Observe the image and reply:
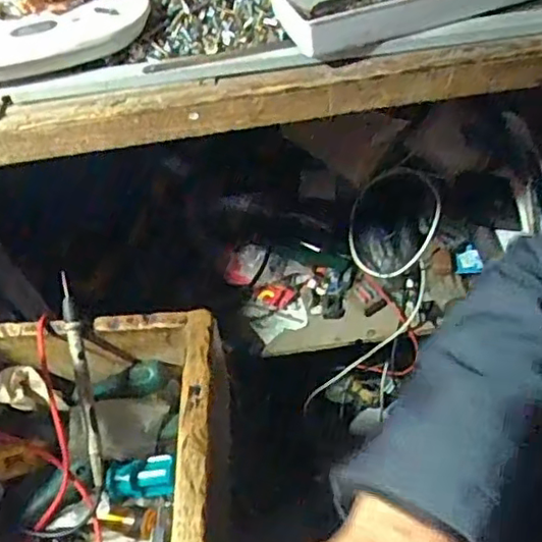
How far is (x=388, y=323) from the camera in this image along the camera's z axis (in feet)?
2.504

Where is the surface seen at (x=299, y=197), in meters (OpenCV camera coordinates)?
(0.036, -0.093, 0.793)

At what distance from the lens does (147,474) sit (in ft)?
1.528

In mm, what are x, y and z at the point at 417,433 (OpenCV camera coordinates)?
(76, 84, 329)

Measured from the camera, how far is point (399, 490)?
308 millimetres

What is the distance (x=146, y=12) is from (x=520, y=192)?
0.484m

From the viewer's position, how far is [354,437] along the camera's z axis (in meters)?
0.946

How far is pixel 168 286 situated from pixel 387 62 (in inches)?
19.40

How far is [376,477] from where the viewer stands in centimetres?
32.0

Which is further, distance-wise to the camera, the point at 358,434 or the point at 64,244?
the point at 358,434

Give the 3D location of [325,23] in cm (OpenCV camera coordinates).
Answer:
(3.6, -16.3, 40.9)

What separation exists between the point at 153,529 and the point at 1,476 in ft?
0.382

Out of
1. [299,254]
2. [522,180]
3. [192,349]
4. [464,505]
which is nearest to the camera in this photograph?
[464,505]

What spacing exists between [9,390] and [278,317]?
37.8cm

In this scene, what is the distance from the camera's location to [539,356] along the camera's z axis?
14.12 inches

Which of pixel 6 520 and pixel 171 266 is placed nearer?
pixel 6 520

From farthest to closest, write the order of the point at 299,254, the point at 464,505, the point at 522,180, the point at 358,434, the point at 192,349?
1. the point at 358,434
2. the point at 299,254
3. the point at 522,180
4. the point at 192,349
5. the point at 464,505

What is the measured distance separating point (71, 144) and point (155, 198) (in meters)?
0.335

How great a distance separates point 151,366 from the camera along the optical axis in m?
0.473

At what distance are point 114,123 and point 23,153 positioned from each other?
0.237 feet

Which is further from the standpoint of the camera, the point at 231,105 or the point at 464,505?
the point at 231,105

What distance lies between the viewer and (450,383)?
0.346m

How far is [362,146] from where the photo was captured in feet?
2.397
